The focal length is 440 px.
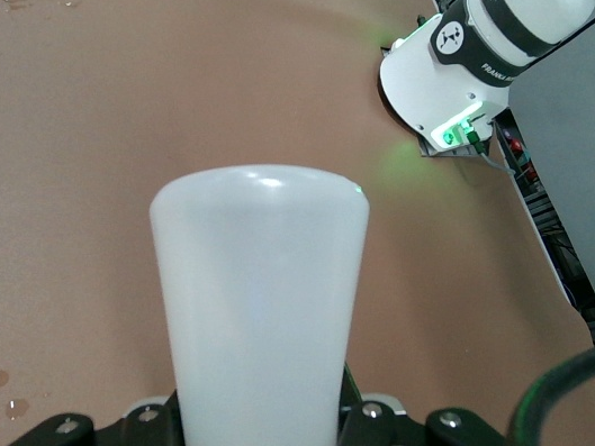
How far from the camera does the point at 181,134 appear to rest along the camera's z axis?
415 mm

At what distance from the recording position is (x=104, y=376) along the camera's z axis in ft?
1.01

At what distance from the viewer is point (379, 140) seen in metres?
0.56

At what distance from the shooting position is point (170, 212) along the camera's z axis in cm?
12.8

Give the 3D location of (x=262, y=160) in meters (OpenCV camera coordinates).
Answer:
(-0.036, -0.066, 0.454)

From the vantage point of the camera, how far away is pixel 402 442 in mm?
107

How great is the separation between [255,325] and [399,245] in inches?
16.16

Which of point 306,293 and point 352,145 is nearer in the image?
point 306,293

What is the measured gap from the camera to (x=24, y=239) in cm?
31.4

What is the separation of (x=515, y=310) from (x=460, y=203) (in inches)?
6.27

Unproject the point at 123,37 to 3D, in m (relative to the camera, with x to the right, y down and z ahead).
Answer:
(-0.171, -0.182, 0.422)

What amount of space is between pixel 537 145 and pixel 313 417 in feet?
4.43

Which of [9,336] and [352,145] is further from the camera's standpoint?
[352,145]

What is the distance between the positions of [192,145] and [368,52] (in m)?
0.34

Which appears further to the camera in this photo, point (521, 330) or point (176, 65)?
point (521, 330)

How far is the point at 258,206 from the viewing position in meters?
0.12

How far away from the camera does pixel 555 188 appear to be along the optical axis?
3.999 feet

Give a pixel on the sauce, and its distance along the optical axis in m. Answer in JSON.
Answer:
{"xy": [259, 325], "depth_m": 0.121}
